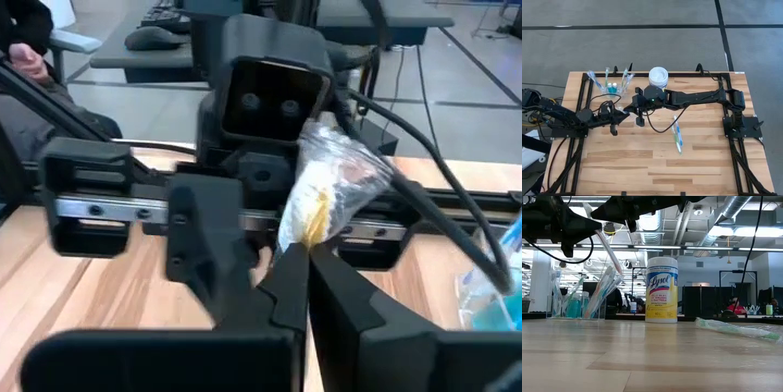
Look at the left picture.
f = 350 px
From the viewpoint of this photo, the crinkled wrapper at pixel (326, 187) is 11 cm away.
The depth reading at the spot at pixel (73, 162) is 14 cm.
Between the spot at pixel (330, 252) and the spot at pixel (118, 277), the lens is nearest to the spot at pixel (330, 252).
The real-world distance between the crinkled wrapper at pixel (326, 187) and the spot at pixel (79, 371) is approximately 9 cm.
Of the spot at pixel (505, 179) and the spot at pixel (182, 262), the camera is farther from the spot at pixel (505, 179).
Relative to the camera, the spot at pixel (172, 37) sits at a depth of 80 cm.
